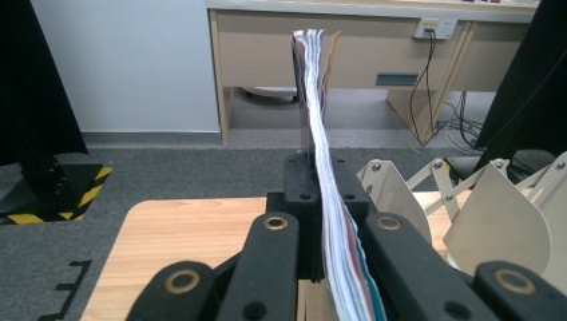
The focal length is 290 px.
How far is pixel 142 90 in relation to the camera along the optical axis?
143.7 cm

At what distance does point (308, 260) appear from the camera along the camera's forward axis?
0.270ft

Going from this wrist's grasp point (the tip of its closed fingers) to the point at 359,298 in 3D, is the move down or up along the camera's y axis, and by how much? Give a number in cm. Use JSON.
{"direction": "down", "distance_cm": 2.3}

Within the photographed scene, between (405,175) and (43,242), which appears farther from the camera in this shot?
(405,175)

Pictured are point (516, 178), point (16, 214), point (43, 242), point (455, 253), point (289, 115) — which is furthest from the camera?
point (289, 115)

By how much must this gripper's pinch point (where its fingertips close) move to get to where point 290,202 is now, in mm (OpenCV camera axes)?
(-9, 5, -32)

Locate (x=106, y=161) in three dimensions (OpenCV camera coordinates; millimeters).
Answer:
(-916, 6, 1489)

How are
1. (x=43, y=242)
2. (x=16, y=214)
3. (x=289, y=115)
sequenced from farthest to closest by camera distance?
(x=289, y=115) > (x=16, y=214) > (x=43, y=242)

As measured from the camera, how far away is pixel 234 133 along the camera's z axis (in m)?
1.752

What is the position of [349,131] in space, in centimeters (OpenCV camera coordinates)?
(41.8, -17.7, 182.1)

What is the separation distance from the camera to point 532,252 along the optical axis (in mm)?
254

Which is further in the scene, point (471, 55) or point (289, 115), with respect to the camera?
point (289, 115)

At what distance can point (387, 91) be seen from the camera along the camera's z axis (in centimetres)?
230.9

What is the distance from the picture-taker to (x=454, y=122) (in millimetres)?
1861

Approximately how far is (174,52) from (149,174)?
59.7 cm

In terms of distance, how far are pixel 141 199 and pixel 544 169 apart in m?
1.357

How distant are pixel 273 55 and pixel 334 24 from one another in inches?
12.26

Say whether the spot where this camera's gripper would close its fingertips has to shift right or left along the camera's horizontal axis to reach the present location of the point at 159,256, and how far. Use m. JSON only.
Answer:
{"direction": "left", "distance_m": 0.165}

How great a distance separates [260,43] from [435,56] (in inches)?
34.11

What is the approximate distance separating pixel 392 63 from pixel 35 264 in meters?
1.713

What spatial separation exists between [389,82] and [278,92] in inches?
30.46

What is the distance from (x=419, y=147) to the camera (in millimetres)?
1723

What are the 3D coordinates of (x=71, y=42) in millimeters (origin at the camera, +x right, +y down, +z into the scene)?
(-937, -522, 1270)

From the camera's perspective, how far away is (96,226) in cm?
116.8

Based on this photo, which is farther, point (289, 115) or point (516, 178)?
point (289, 115)

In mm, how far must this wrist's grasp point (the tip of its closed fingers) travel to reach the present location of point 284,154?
1494

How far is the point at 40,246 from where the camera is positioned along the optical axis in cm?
108.1
